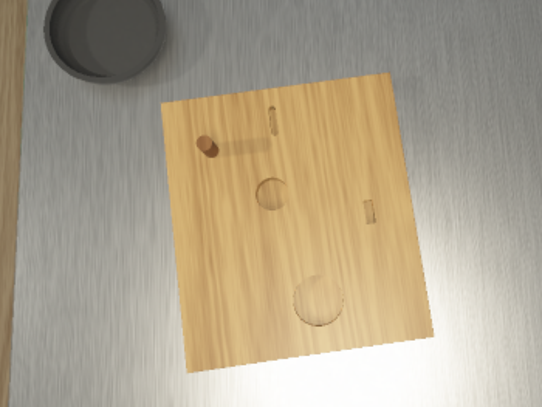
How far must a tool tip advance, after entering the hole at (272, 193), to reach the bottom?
10 mm.
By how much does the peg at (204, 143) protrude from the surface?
23 mm.
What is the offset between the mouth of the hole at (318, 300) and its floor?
7 mm.
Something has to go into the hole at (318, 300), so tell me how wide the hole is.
31 mm.
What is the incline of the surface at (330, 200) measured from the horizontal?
0 deg.
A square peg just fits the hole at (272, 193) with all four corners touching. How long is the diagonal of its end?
21 mm.
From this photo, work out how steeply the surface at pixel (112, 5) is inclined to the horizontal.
0 deg.
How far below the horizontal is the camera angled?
82 deg.
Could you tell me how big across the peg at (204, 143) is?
10 mm.
